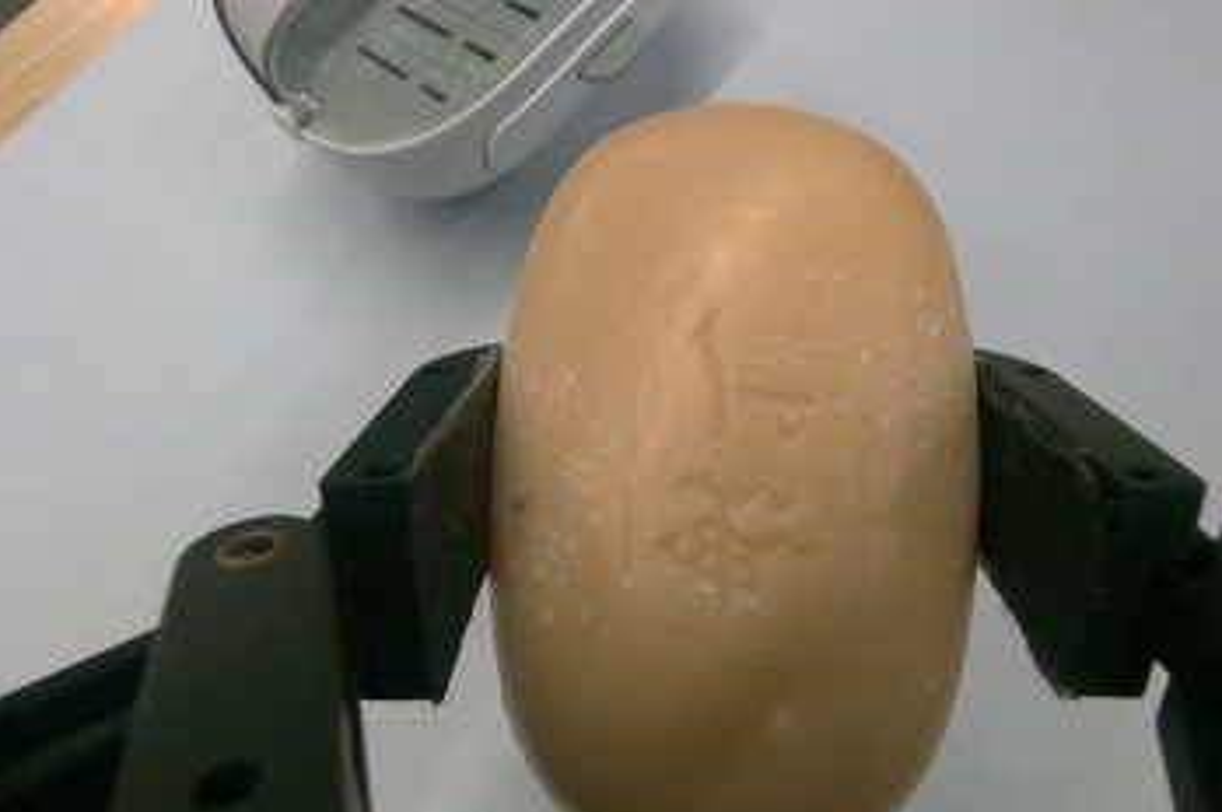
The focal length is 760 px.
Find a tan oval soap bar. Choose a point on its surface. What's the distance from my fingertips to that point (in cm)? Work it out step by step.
Where the fingertips would meet: pixel (713, 387), depth ≈ 10.8 cm
Tan oval soap bar: pixel (737, 432), depth ≈ 7.6 cm
Forward = object depth - fingertip depth = 7.6 - 10.8 = -3.2 cm
Right of the fingertips ≈ 0.1 cm
Down from the fingertips ≈ 0.6 cm
Straight-line distance = sqrt(forward^2 + right^2 + down^2) = sqrt((-3.2)^2 + 0.1^2 + 0.6^2) = 3.3 cm
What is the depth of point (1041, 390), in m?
0.090
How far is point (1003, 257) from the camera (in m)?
0.216
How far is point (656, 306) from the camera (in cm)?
7.9
